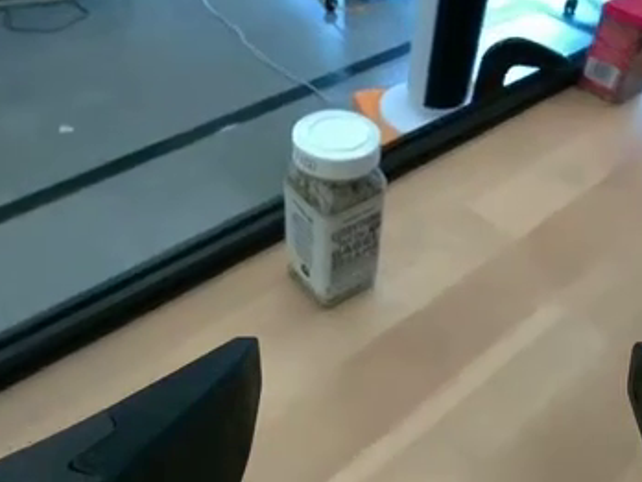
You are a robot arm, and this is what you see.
- d_depth(the spot at pixel (x=65, y=47), the spot at pixel (x=85, y=115)): 33.9 cm
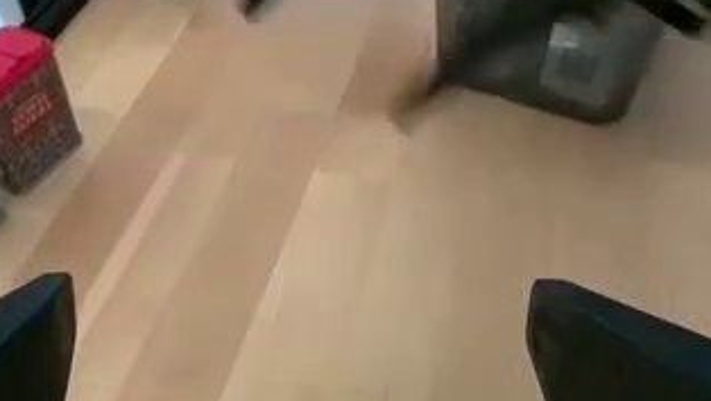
- d_depth(the spot at pixel (x=406, y=16), the spot at pixel (x=537, y=7)): 34.0 cm
